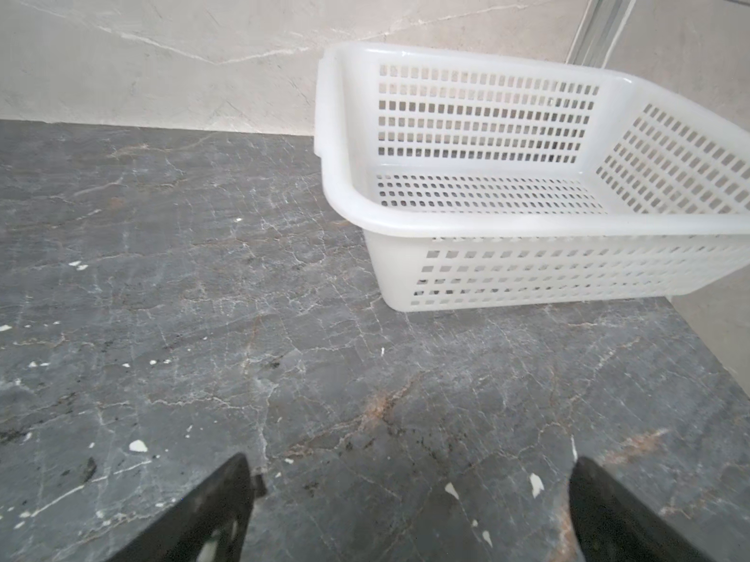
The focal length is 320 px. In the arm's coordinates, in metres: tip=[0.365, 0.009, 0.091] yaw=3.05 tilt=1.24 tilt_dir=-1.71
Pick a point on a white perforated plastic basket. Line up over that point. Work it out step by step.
White perforated plastic basket: at (519, 220)
Going straight down, the gripper lands at: (392, 525)
Offset right in the picture ≈ 0.049 m
Offset up in the picture ≈ 0.099 m
Picture right, in the arm's axes = (cos(yaw), sin(yaw)) = (cos(3.05), sin(3.05)) = (-0.996, 0.091)
Picture up, in the arm's axes = (-sin(yaw), cos(yaw)) = (-0.091, -0.996)
Move = offset right · picture right + offset up · picture up = 0.049 · (-0.996, 0.091) + 0.099 · (-0.091, -0.996) = (-0.058, -0.094) m
New position = tip + move = (0.365, 0.009) + (-0.058, -0.094) = (0.307, -0.085) m
Distance to move = √((-0.058)² + (-0.094)²) = 0.110 m
Lined up before moving (within 0.02 m)? 0.110 ≥ 0.02, so no
